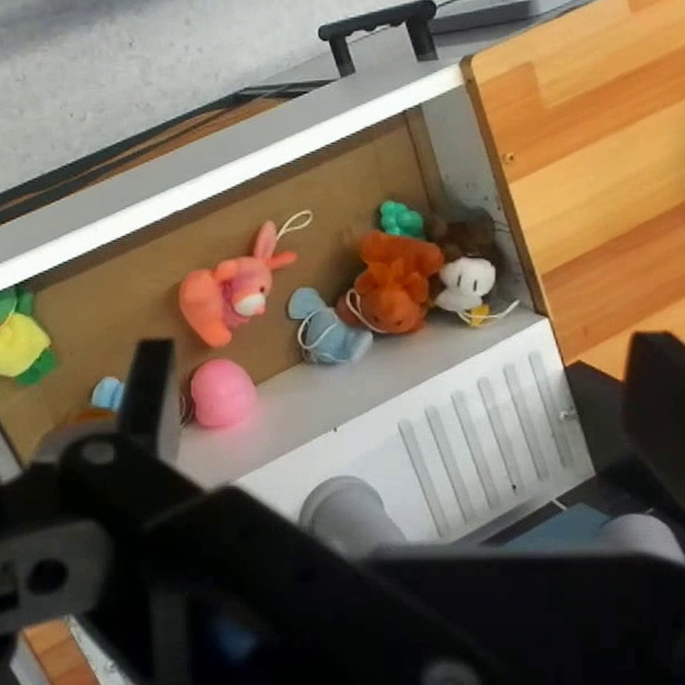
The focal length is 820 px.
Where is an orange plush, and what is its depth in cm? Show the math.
Location: (403, 261)
Edge pixels: (377, 330), (406, 237)
Span in pixels = √((406 - 377)² + (330 - 237)²) = 97 px
Physical span ≈ 6.1 cm
Distance = focal length × physical span / span in pixels = 820 × 6.1 / 97 = 51.6 cm
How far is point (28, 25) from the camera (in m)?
0.92
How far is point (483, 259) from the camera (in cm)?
49.8
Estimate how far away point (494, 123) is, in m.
0.45
